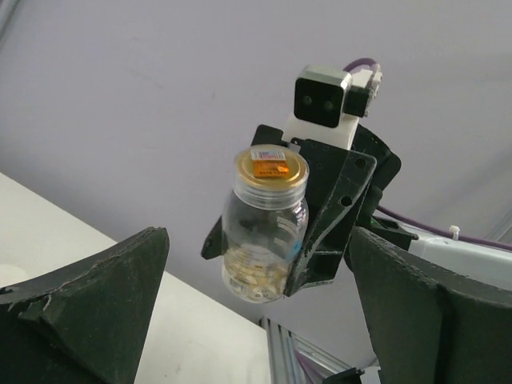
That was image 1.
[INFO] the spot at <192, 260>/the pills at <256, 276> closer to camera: The pills at <256, 276>
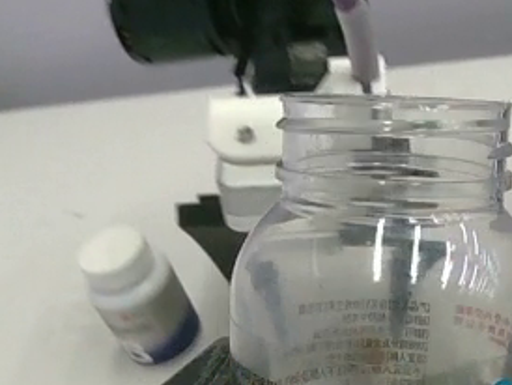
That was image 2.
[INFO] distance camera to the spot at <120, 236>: 0.444 metres
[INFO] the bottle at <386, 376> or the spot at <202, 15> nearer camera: The bottle at <386, 376>
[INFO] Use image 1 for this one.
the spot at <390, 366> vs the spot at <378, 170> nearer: The spot at <390, 366>
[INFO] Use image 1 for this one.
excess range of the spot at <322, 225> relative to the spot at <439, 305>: 0.135 metres
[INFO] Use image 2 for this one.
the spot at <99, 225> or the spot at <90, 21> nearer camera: The spot at <99, 225>
